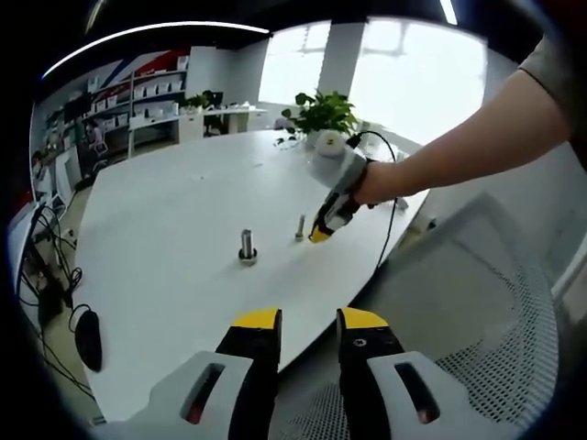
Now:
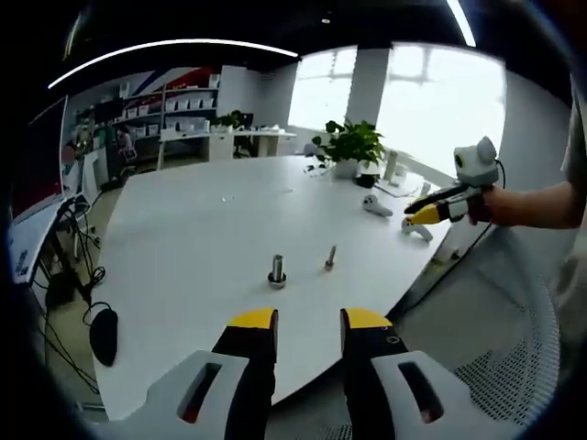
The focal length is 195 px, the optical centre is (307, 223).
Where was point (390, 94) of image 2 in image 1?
[364, 67]
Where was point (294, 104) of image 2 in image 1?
[265, 80]
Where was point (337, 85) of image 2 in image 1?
[308, 59]
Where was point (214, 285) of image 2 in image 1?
[186, 268]
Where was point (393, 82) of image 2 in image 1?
[368, 55]
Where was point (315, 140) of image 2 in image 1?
[284, 113]
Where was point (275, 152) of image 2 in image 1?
[246, 128]
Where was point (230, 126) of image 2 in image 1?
[200, 107]
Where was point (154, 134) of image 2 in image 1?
[123, 124]
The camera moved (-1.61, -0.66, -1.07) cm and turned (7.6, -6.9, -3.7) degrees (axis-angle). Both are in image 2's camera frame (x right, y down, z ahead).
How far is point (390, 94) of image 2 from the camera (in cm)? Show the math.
Same point in image 1: (364, 67)
Lens distortion: too large to triangulate
Depth by eye ≈ 224.7 cm
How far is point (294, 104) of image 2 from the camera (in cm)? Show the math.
Same point in image 1: (265, 80)
Lens distortion: too large to triangulate
Depth by eye ≈ 407.8 cm
